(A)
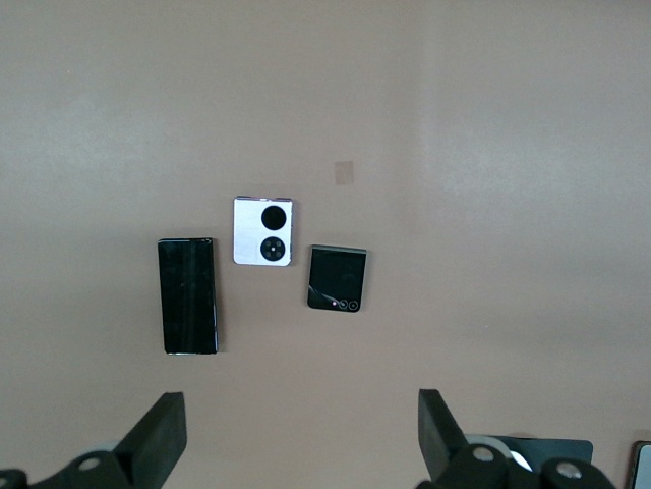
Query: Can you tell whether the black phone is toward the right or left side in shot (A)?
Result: Left
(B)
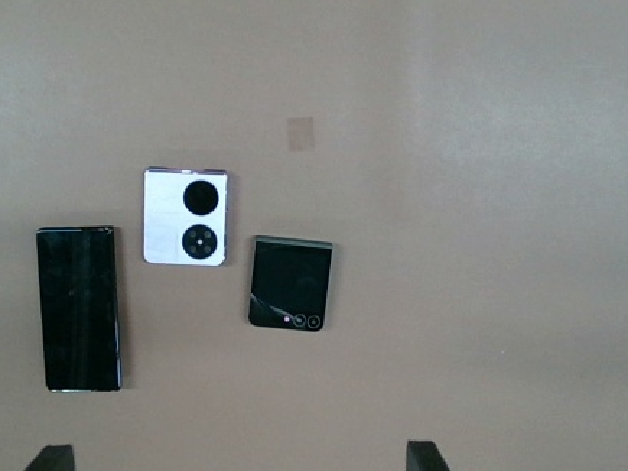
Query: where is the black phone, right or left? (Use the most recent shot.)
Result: Left
